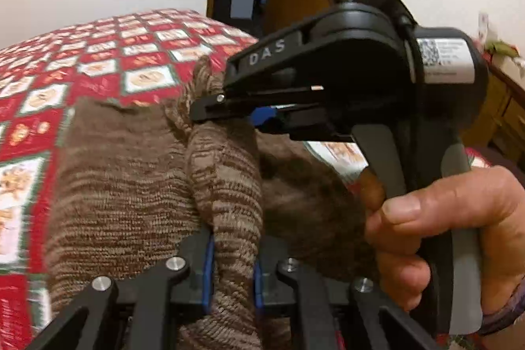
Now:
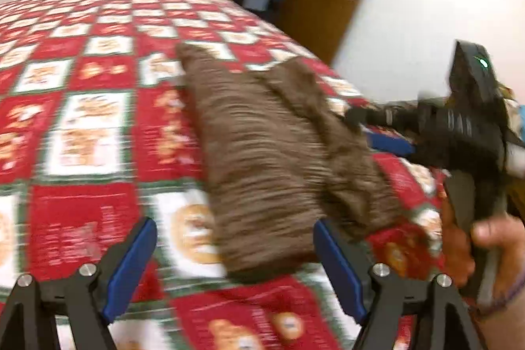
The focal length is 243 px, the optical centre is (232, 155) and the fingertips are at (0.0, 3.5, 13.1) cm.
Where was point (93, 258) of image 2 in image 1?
out of view
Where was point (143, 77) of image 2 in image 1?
[61, 133]
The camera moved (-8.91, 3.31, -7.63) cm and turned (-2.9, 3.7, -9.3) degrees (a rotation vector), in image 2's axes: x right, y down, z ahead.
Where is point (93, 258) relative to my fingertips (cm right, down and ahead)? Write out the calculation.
Match in image 1: out of view, so can't triangulate
Depth ≈ 12.8 cm
Right of the camera ≈ -9.0 cm
Down from the camera ≈ 6.7 cm
Offset = (right, down, depth) − fingertips = (-9.0, 6.7, 12.8) − (0.0, 3.5, 13.1) = (-9.0, 3.2, -0.3) cm
Between the fingers? no
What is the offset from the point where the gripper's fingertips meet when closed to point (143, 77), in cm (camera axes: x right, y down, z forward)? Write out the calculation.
Match in image 1: (61, 133)
Lens distortion: too large to triangulate
Depth ≈ 29.5 cm
Right of the camera ≈ -11.9 cm
Down from the camera ≈ -10.4 cm
Offset = (right, down, depth) − fingertips = (-11.9, -10.4, 29.5) − (0.0, 3.5, 13.1) = (-11.9, -13.9, 16.4) cm
Between the fingers? no
